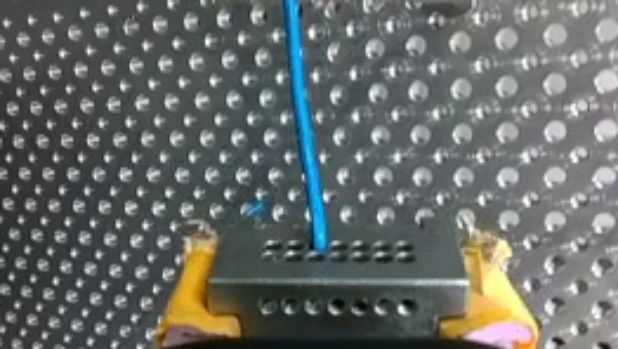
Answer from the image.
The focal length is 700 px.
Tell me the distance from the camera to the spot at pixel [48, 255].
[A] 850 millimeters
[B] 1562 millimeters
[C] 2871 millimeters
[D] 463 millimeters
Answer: [D] 463 millimeters
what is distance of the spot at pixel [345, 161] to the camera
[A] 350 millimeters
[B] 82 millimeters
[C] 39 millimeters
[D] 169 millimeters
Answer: [A] 350 millimeters
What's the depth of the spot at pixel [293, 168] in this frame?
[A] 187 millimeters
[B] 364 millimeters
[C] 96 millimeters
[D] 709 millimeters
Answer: [B] 364 millimeters
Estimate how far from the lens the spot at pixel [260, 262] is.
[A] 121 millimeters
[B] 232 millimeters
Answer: [A] 121 millimeters
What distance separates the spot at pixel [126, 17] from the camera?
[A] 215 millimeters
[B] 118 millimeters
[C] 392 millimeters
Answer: [C] 392 millimeters
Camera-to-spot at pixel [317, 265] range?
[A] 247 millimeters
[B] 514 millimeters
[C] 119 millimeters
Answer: [C] 119 millimeters
